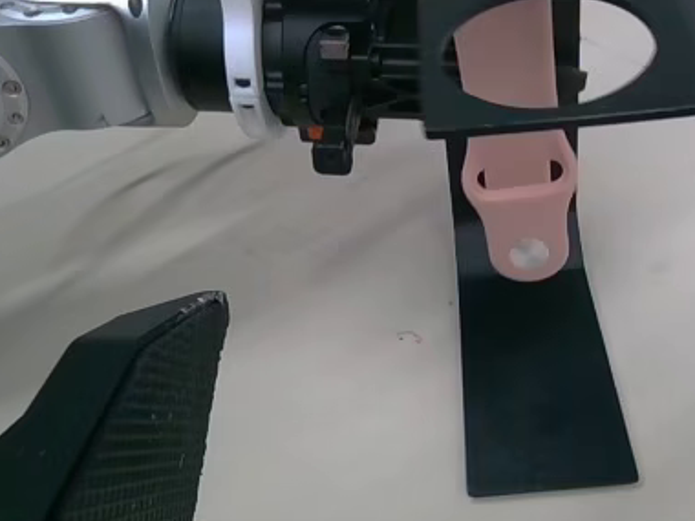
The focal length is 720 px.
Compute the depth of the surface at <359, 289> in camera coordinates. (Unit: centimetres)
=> About 29.7 centimeters
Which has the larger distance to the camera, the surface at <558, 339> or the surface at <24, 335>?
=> The surface at <24, 335>
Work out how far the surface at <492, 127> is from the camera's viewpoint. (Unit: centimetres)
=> About 15.2 centimeters
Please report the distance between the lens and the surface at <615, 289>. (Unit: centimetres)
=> About 27.3 centimeters
